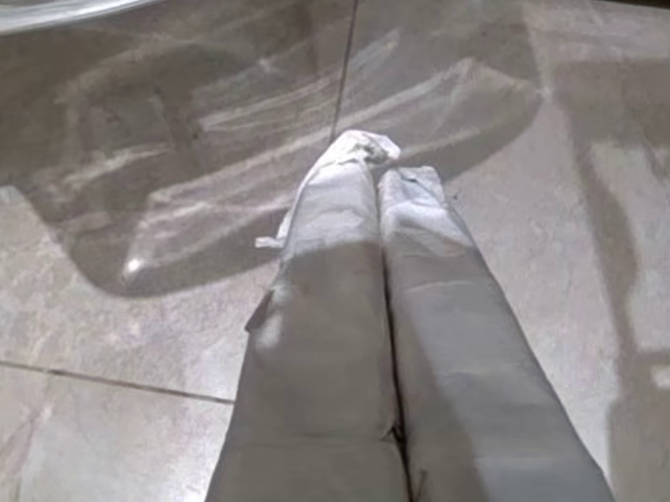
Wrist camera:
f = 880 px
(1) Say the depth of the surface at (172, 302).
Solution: About 67.3 cm
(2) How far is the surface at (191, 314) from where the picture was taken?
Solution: About 67.1 cm
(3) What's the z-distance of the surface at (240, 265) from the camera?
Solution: About 68.4 cm
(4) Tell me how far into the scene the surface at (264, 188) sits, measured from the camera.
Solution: About 70.2 cm
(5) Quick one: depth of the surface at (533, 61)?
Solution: About 74.0 cm
